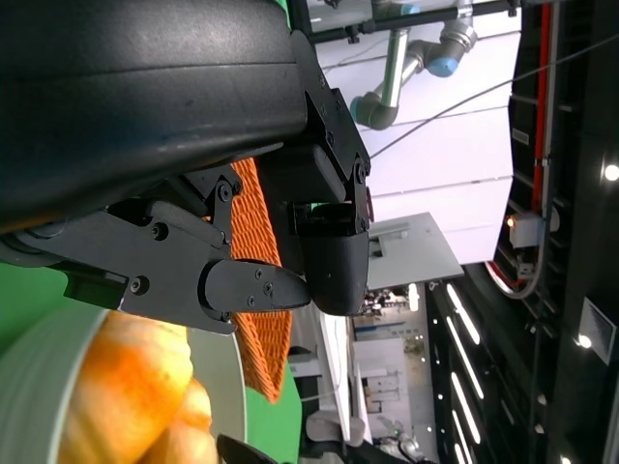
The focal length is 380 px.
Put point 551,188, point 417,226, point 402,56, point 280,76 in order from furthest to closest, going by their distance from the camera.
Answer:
point 551,188
point 417,226
point 402,56
point 280,76

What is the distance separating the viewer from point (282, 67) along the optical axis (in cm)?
8.7

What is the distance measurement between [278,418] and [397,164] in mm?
1636

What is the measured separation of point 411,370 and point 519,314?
176.7cm

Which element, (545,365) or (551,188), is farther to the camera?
(545,365)

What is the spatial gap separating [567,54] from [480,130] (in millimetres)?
2229

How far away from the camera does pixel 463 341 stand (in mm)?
5560

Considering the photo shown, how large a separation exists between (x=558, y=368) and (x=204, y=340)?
212.42 inches

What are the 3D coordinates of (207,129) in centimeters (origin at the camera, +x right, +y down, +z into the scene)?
(-2.0, -1.9, 6.9)

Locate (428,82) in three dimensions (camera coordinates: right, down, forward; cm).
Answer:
(56.8, -75.7, 188.9)

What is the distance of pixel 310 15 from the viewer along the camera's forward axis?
150.1 centimetres

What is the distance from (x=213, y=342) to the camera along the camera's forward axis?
30.0cm

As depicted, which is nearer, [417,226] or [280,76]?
[280,76]

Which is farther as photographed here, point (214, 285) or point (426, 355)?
point (426, 355)

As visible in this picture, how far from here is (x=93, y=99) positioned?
5.4 cm

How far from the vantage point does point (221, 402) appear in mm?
310

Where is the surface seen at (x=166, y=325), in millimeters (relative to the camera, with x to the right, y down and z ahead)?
(-74, 46, 187)

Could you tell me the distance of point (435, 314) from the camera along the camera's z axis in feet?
18.22

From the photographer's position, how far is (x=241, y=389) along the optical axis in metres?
0.31

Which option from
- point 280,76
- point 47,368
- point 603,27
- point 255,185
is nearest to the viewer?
point 280,76

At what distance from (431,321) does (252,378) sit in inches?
219.60

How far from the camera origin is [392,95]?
1.47 metres

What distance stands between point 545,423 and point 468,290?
6.450ft
